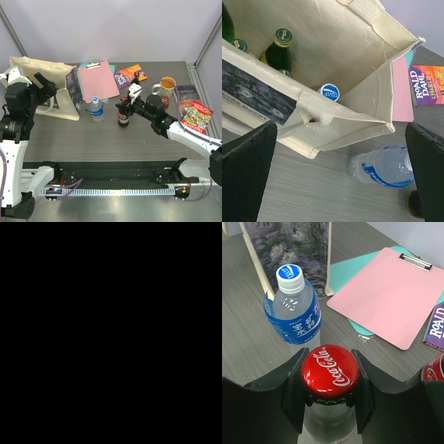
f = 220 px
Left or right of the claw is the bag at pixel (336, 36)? left
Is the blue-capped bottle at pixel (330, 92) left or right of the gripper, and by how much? 2.1 centimeters left
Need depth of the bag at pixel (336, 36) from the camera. 32.8 centimeters
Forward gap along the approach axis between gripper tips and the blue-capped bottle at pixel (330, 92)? 13.2 centimeters
